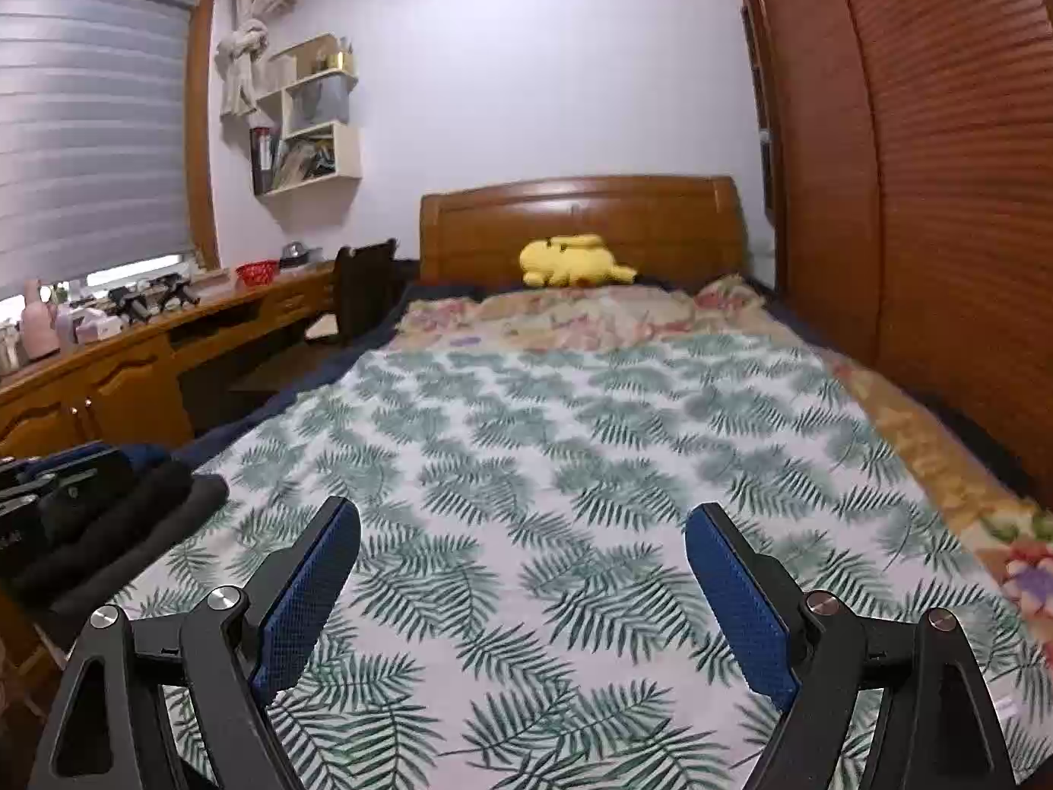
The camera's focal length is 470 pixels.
How far from the camera would you say the yellow plush toy is? Roughly is fine. Reply in plain English.
The yellow plush toy is at a depth of 70 in.

How far from the camera would you say the leaf-print bedspread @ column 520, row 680 is? Roughly is fine. Reply in plain English.
The leaf-print bedspread is at a depth of 13 in.

What size is the yellow plush toy along its longest edge? Roughly is fine. Reply in plain English.
End to end, the yellow plush toy spans about 15 in.

